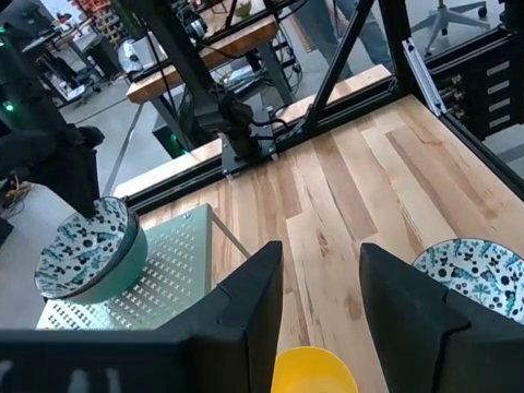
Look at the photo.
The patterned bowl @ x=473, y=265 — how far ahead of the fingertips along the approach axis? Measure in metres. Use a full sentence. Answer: Ignoring sideways offset, the patterned bowl @ x=473, y=265 is ahead of the fingertips along the gripper's axis by 0.260 metres.
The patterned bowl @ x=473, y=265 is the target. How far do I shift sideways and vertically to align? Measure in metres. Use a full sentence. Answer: The sideways and vertical offset from the gripper's axis to the patterned bowl @ x=473, y=265 is 0.195 metres to the right and 0.155 metres down.
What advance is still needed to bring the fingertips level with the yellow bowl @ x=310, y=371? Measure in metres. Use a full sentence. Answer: Moving straight along its axis, the tool tip reaches the level of the yellow bowl @ x=310, y=371 after 0.215 metres.
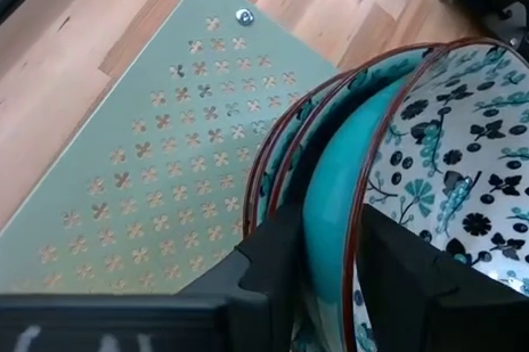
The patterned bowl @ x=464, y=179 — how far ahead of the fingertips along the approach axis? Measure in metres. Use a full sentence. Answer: Ignoring sideways offset, the patterned bowl @ x=464, y=179 is ahead of the fingertips along the gripper's axis by 0.046 metres.
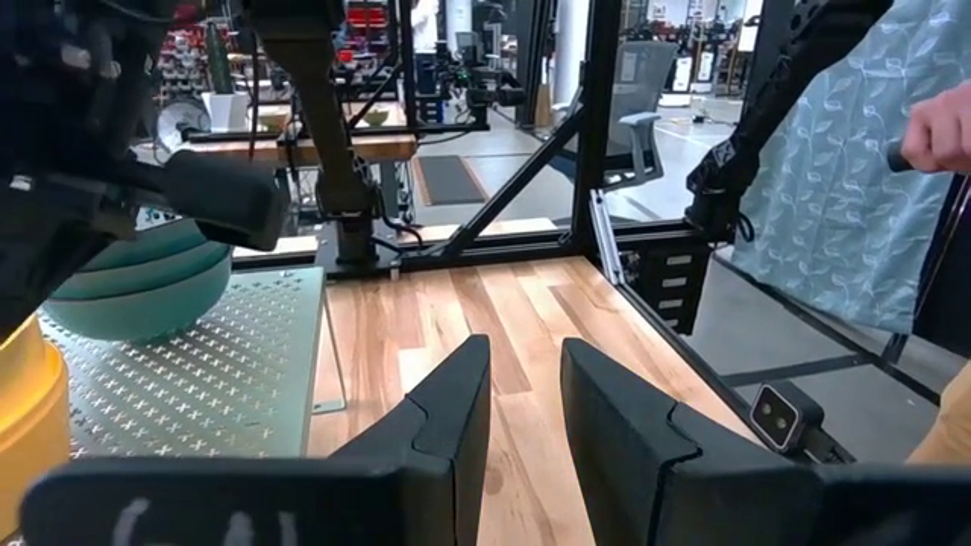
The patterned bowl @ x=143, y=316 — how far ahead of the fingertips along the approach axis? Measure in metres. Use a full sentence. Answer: Ignoring sideways offset, the patterned bowl @ x=143, y=316 is ahead of the fingertips along the gripper's axis by 0.174 metres.
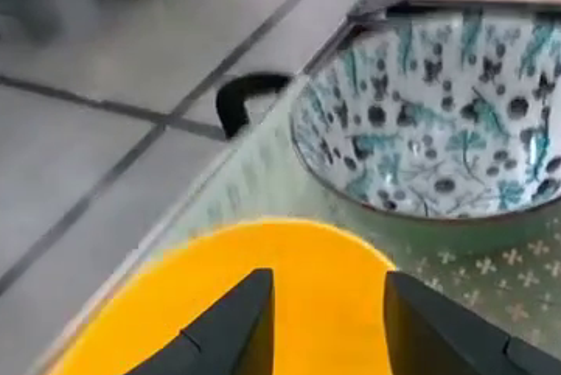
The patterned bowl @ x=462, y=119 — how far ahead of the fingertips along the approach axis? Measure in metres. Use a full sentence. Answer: Ignoring sideways offset, the patterned bowl @ x=462, y=119 is ahead of the fingertips along the gripper's axis by 0.140 metres.
